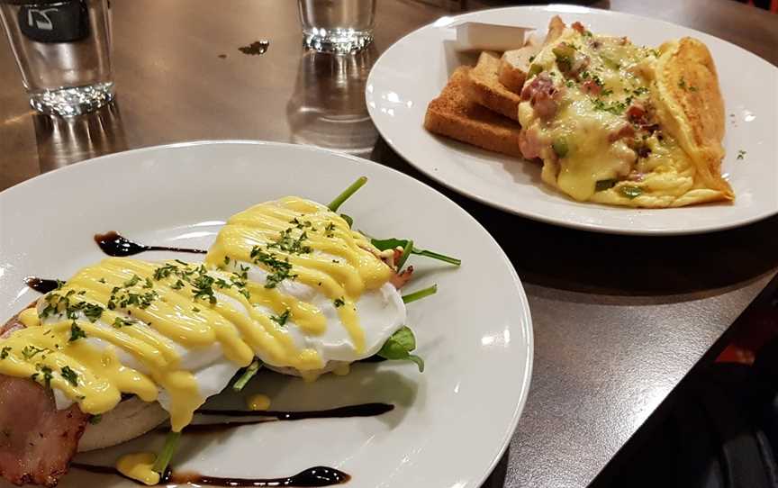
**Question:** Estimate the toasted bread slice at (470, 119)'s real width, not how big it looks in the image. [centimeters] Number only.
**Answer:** 7.3

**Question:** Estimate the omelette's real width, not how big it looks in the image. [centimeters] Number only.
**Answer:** 12.7

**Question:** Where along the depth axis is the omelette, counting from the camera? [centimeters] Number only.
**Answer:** 72.9

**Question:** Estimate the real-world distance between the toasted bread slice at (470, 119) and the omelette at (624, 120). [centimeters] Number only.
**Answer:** 11.0

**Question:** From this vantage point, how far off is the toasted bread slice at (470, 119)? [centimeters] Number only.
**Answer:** 75.6

